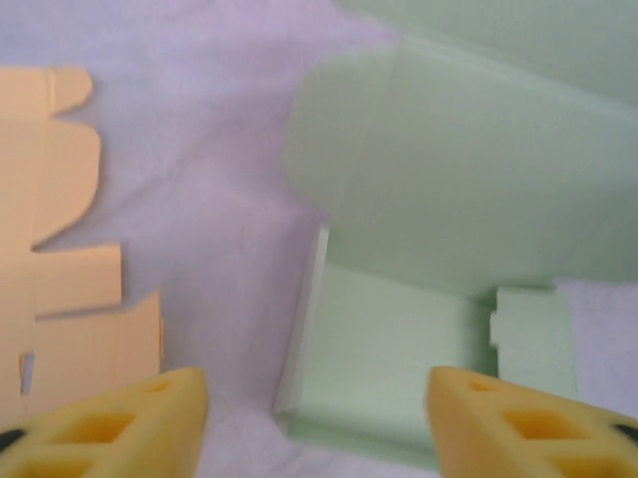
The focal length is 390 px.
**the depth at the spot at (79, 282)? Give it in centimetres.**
approximately 21.7 centimetres

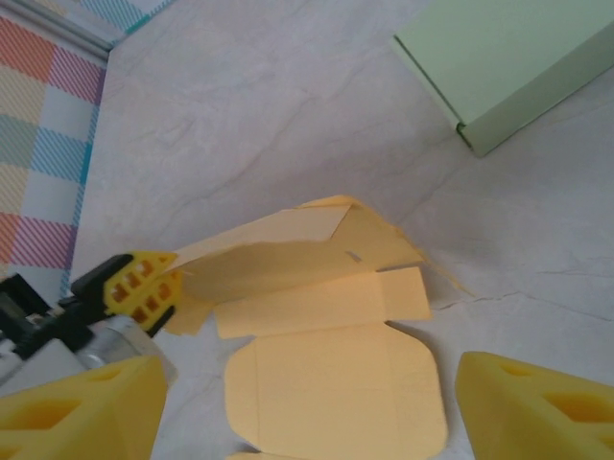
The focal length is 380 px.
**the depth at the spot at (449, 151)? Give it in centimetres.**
approximately 28.1 centimetres

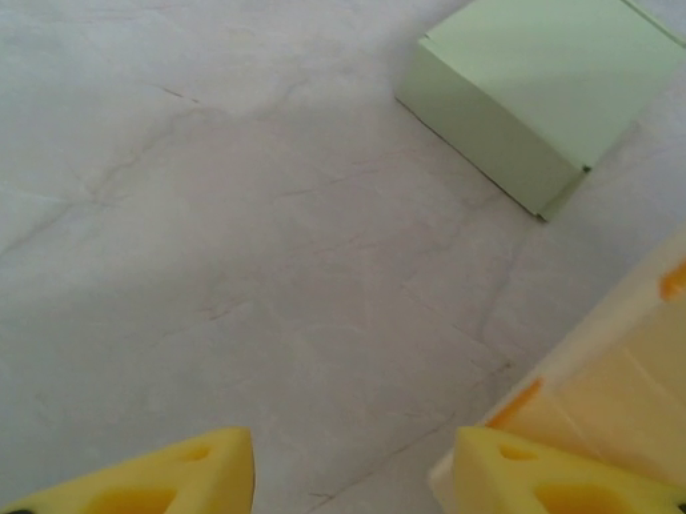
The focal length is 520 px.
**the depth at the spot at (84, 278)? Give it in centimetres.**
approximately 20.2 centimetres

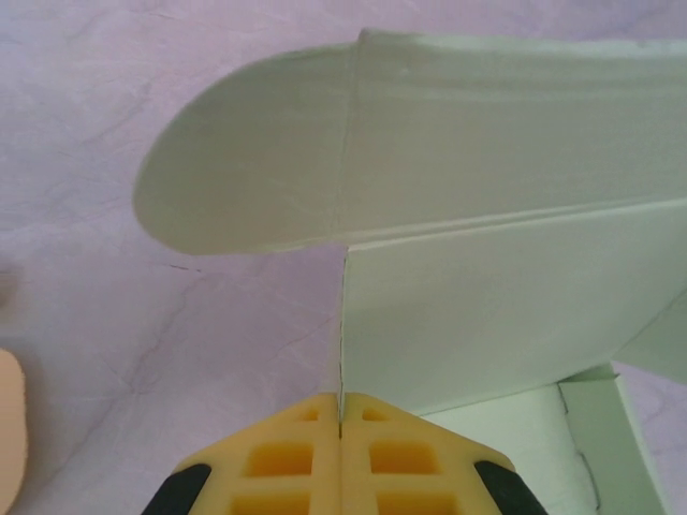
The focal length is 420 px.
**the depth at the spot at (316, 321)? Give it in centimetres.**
approximately 23.3 centimetres

